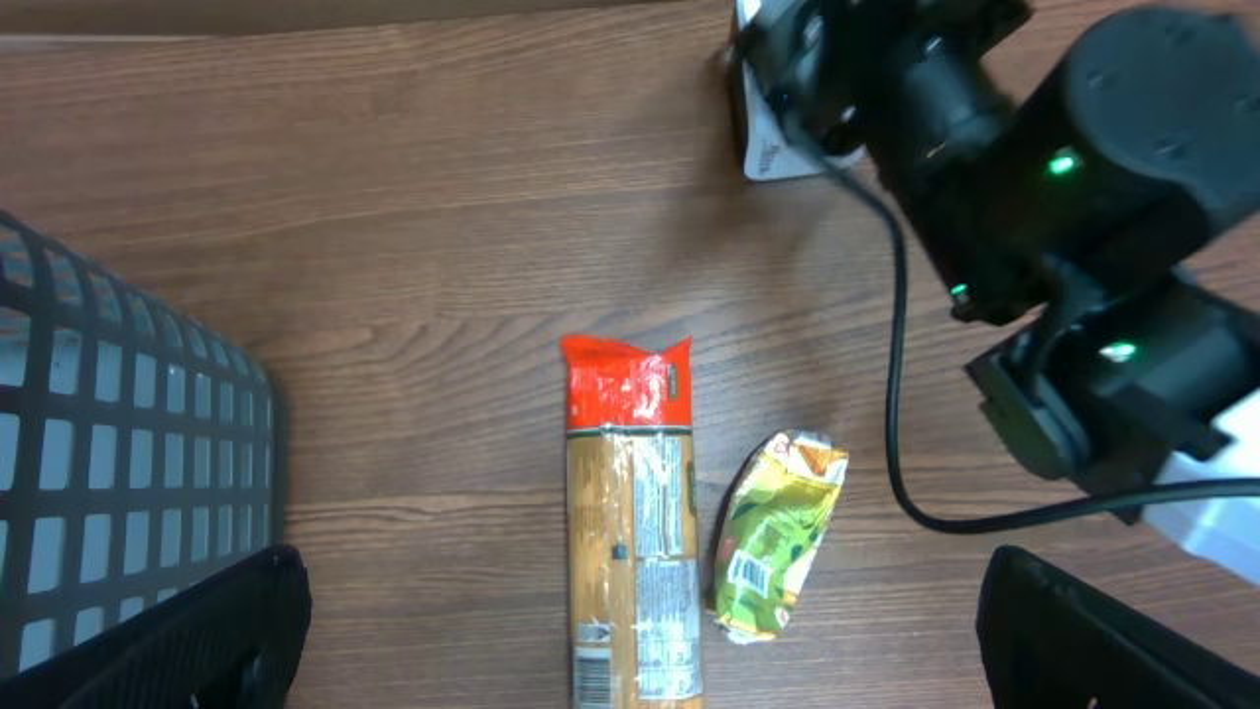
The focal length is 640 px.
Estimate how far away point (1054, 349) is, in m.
0.241
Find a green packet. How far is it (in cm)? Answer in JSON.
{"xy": [790, 481], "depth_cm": 40.6}
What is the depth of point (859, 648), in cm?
42.1
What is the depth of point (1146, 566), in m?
0.428
